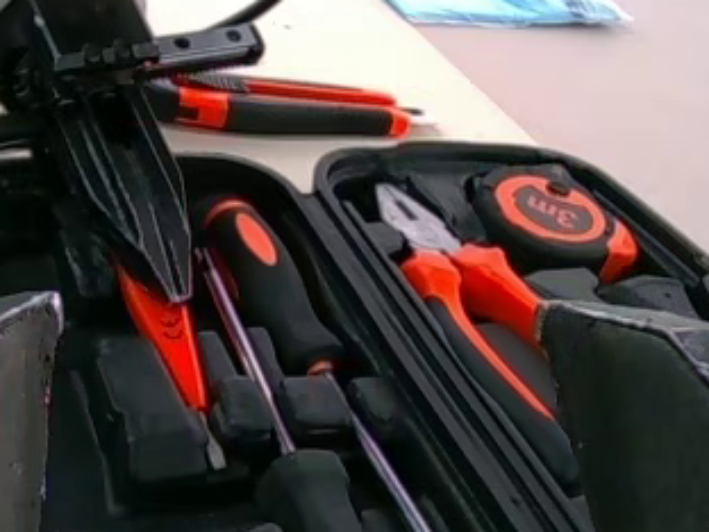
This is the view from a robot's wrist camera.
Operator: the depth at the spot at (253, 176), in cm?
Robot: about 34.4 cm
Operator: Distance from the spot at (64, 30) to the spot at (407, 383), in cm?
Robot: about 14.5 cm
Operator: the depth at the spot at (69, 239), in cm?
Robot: about 28.5 cm
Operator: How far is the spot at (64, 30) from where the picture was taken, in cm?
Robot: about 25.8 cm
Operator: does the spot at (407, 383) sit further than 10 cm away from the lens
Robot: yes
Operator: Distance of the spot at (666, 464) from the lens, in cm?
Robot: about 8.0 cm
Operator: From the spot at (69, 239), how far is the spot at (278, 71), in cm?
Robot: about 24.5 cm
